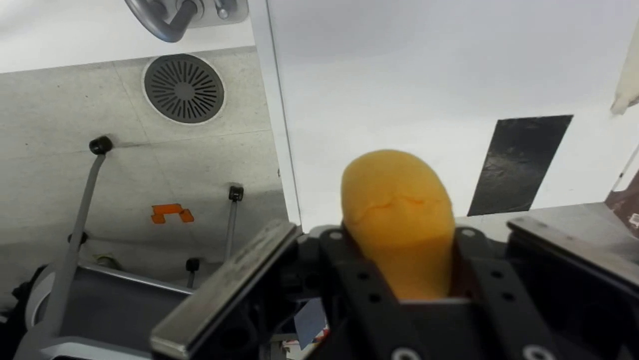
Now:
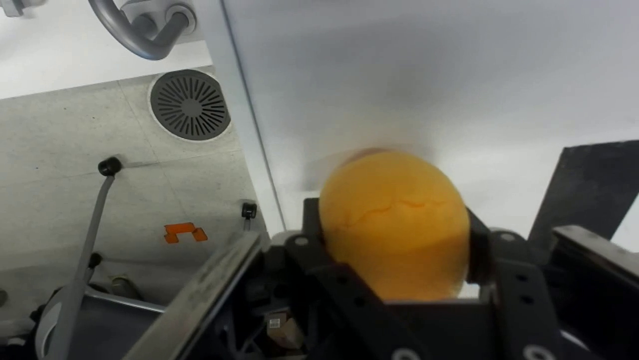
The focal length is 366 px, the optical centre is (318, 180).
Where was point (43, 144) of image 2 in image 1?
[34, 121]
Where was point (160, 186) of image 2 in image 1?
[150, 166]
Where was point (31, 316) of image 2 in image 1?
[13, 293]
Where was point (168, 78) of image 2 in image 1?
[163, 61]
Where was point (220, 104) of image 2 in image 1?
[213, 89]
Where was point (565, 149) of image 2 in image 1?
[498, 121]
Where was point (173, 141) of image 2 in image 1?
[165, 123]
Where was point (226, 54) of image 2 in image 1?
[263, 42]
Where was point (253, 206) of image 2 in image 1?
[240, 189]
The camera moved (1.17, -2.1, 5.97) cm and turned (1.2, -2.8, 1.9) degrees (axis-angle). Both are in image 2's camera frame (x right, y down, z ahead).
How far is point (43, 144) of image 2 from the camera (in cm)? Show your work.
Same point in image 1: (34, 121)
Lens distortion: small
With the camera's turn undone = (34, 121) rotated by (-1.2, 2.8, -1.9) degrees = (61, 140)
Shift in x = 61 - 43 = 18 px
Pixels from centre = 61 - 318 = -257 px
Depth = (focal length * move right - pixels from centre * move ahead) / shift = (366 * 1.17 - (-257) * 5.97) / 18 = (428.22 - (-1534.29)) / 18 = 1962.51 / 18 = 109.0 cm
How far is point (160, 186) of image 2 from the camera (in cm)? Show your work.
Same point in image 1: (150, 166)
Lens distortion: small
With the camera's turn undone = (150, 166) rotated by (-1.2, 2.8, -1.9) degrees = (171, 179)
Shift in x = 171 - 160 = 11 px
Pixels from centre = 171 - 318 = -147 px
Depth = (focal length * move right - pixels from centre * move ahead) / shift = (366 * 1.17 - (-147) * 5.97) / 11 = (428.22 - (-877.59)) / 11 = 1305.81 / 11 = 118.7 cm
